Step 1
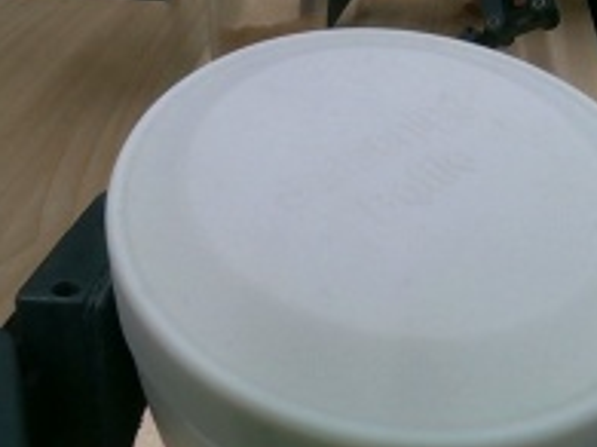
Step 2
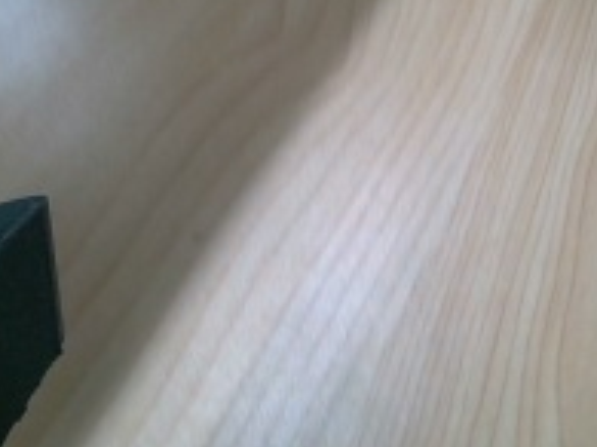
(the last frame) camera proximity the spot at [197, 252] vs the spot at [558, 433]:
The spot at [558, 433].
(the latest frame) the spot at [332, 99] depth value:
17.4 cm.
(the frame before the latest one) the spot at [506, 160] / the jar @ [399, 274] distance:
2.2 cm.
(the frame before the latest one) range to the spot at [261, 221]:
7.2 cm.
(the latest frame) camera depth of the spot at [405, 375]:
13.6 cm.
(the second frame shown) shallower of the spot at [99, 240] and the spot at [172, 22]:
The spot at [99, 240].
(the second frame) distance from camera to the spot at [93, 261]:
15.1 cm.
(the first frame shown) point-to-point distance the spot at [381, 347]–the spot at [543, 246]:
2.2 cm.
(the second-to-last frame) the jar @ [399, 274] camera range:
6.8 cm.
